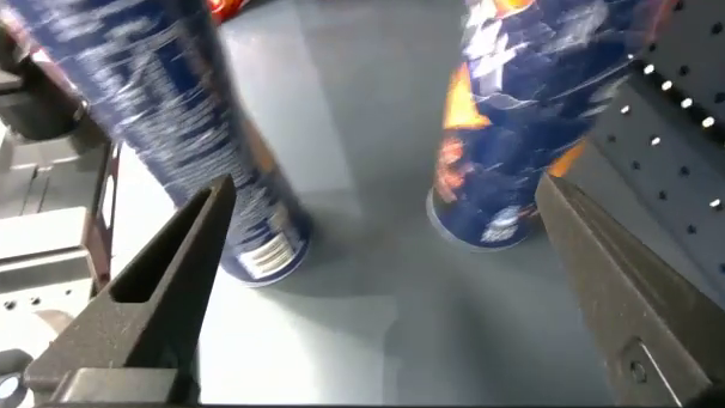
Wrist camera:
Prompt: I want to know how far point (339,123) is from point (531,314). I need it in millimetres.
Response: Roughly 198 millimetres

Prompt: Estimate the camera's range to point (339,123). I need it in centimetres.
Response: Roughly 32.1 centimetres

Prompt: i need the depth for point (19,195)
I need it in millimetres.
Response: Roughly 455 millimetres

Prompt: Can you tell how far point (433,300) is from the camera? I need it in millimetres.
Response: Roughly 234 millimetres

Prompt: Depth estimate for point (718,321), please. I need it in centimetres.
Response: Roughly 7.3 centimetres

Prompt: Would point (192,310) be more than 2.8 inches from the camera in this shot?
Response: Yep

